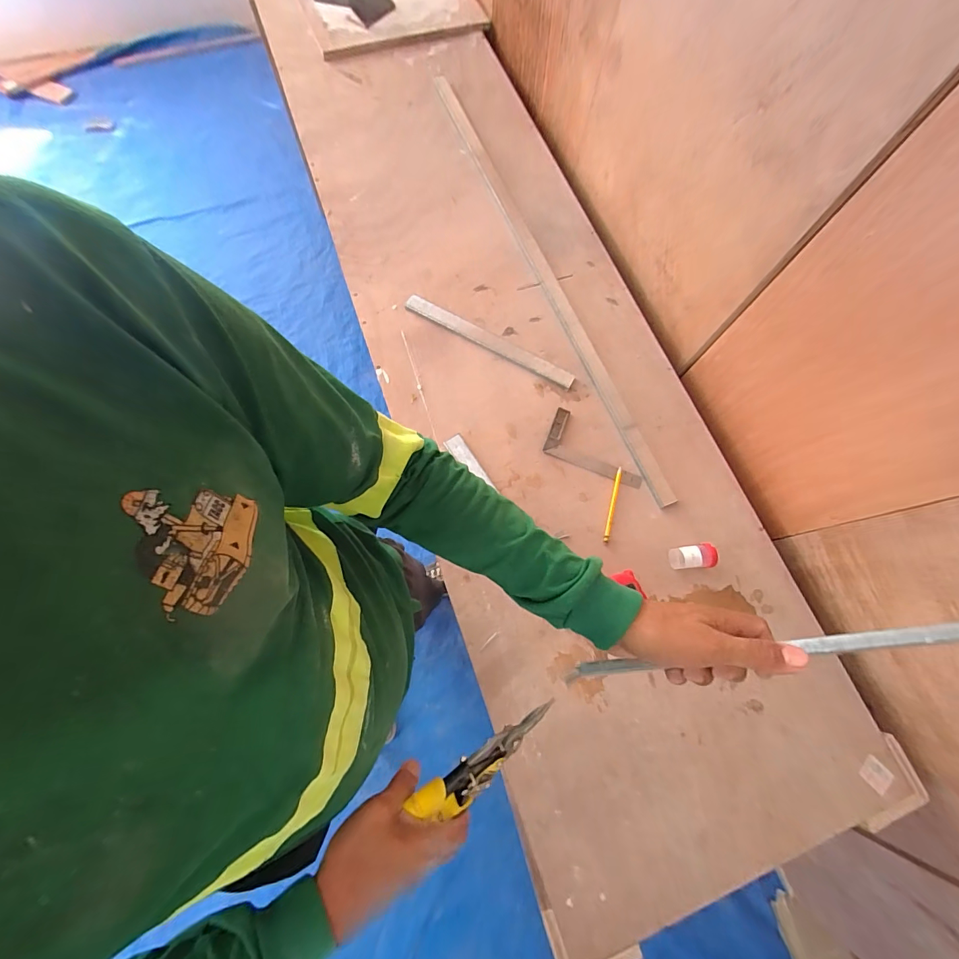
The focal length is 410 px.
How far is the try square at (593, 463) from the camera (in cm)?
80.2
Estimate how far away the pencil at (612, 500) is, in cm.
77.1
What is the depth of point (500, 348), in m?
0.86
